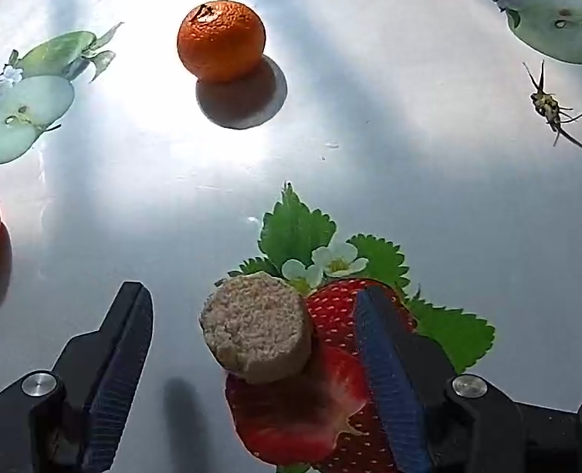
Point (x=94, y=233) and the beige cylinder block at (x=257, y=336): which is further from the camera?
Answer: Point (x=94, y=233), by depth.
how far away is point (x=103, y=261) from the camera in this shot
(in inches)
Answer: Maybe 6.0 in.
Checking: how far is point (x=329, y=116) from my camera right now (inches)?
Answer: Around 6.7 in.
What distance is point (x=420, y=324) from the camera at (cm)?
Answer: Close to 13.0 cm.
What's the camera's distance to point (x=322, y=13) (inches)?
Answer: It's about 7.9 in away.
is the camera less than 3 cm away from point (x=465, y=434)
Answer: nope
